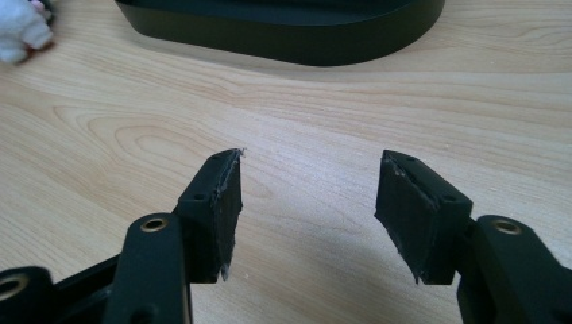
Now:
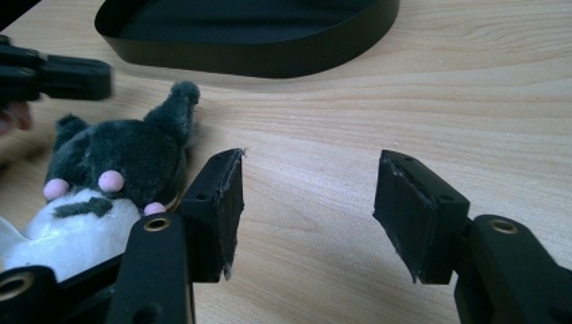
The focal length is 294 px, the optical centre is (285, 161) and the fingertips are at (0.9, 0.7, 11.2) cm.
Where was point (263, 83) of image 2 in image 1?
[297, 69]
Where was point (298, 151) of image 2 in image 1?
[338, 146]
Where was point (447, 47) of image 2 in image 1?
[499, 48]
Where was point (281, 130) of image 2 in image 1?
[318, 121]
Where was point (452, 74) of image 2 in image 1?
[505, 77]
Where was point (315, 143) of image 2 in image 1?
[356, 139]
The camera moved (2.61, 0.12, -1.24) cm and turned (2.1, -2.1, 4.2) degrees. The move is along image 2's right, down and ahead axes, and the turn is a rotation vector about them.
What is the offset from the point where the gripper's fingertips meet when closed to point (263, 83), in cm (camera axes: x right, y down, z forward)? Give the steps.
In image 1: (297, 69)
Lens distortion: small
Without the rotation = (297, 69) rotated by (-2.1, 2.1, -4.2) degrees = (301, 80)
Shift in x = 301 − 263 = 38 px
Pixels from centre = 301 − 285 = 16 px
Depth = (focal length × move right − pixels from centre × move ahead) / shift = (294 × 2.61 − 16 × (-1.24)) / 38 = (767.34 − (-19.84)) / 38 = 787.18 / 38 = 20.7 cm
Right of the camera = (x − centre x) × depth / focal length = (263 − 285) × 20.7 / 294 = -1.5 cm
Down from the camera = (y − centre y) × depth / focal length = (83 − 161) × 20.7 / 294 = -5.5 cm
Offset = (right, down, depth) − fingertips = (-1.5, -5.5, 20.7) − (0.9, 0.7, 11.2) = (-2.4, -6.2, 9.5) cm
Between the fingers? no
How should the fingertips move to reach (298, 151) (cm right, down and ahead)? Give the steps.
In image 1: (338, 146)
Lens distortion: small
Without the rotation = (338, 146) rotated by (-2.1, 2.1, -4.2) degrees = (348, 152)
Shift in x = 348 − 298 = 50 px
Pixels from centre = 348 − 285 = 63 px
Depth = (focal length × move right − pixels from centre × move ahead) / shift = (294 × 2.61 − 63 × (-1.24)) / 50 = (767.34 − (-78.12)) / 50 = 845.46 / 50 = 16.9 cm
Right of the camera = (x − centre x) × depth / focal length = (298 − 285) × 16.9 / 294 = 0.7 cm
Down from the camera = (y − centre y) × depth / focal length = (151 − 161) × 16.9 / 294 = -0.6 cm
Offset = (right, down, depth) − fingertips = (0.7, -0.6, 16.9) − (0.9, 0.7, 11.2) = (-0.2, -1.3, 5.7) cm
Between the fingers? no
